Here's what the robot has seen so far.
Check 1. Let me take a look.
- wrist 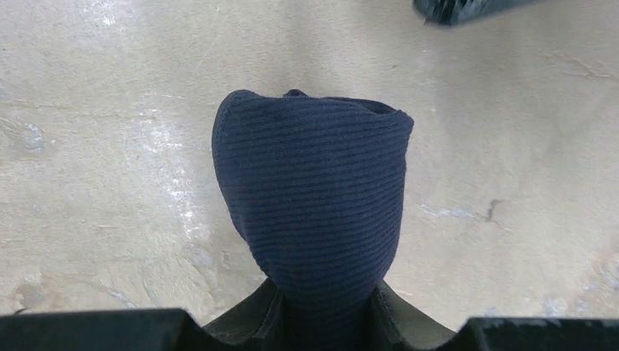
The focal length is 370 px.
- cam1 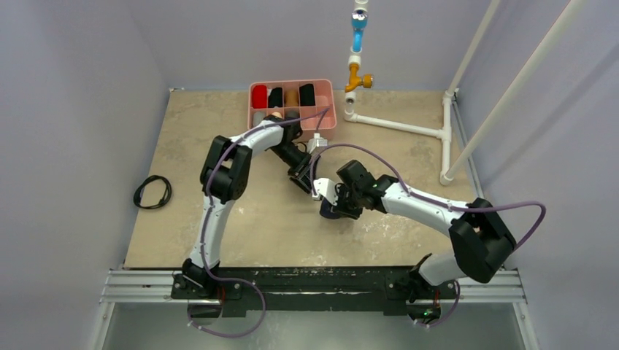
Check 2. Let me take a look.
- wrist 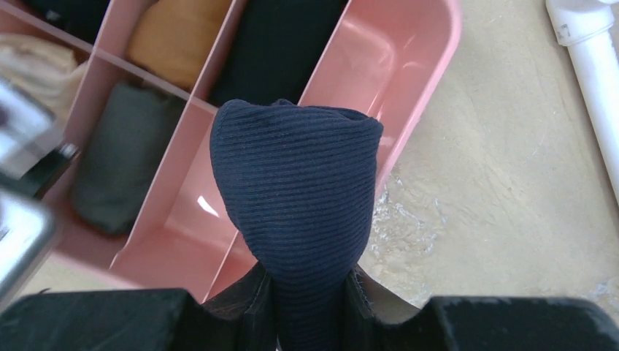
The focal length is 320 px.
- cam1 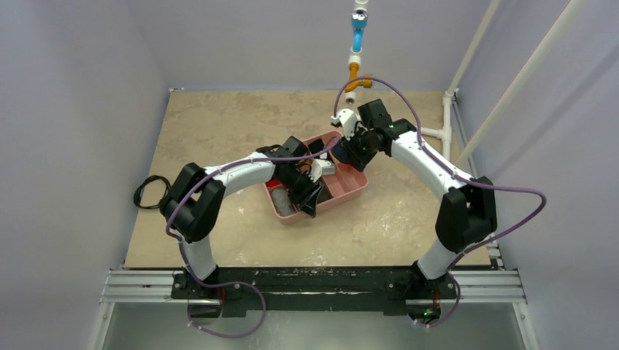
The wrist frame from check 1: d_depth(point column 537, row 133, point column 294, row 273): 8.0cm
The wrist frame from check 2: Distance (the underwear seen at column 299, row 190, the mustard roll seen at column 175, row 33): 15.5cm
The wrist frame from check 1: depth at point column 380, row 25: 16.3cm
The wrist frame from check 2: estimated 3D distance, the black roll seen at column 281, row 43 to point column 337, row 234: 12.9cm
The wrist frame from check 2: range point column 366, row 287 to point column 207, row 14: 18.6cm
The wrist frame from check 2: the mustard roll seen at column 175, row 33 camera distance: 19.1cm
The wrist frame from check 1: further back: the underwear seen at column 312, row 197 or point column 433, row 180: Point column 433, row 180
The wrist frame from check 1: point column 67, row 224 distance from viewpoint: 17.4cm
